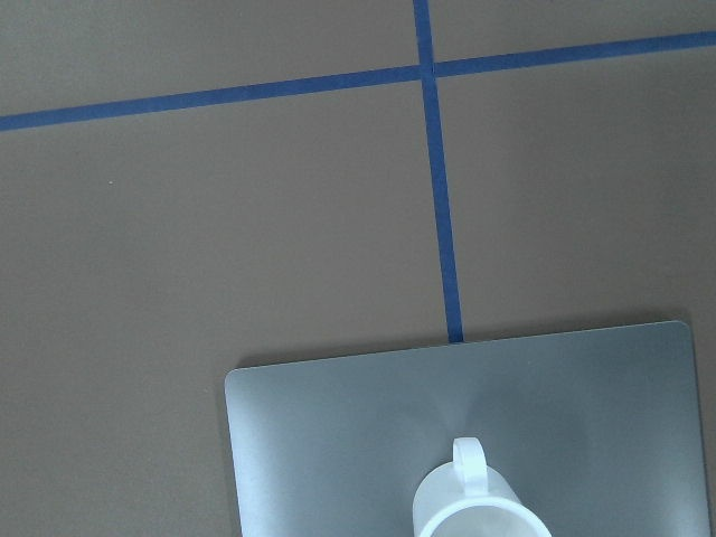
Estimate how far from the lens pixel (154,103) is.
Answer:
around 345 millimetres
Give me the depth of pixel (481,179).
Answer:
around 340 millimetres
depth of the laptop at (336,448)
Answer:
around 338 millimetres
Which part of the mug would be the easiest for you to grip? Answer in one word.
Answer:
Handle
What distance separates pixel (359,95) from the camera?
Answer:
around 341 millimetres
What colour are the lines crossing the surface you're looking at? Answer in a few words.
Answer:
Dark blue
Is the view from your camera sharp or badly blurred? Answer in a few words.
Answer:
Fairly sharp
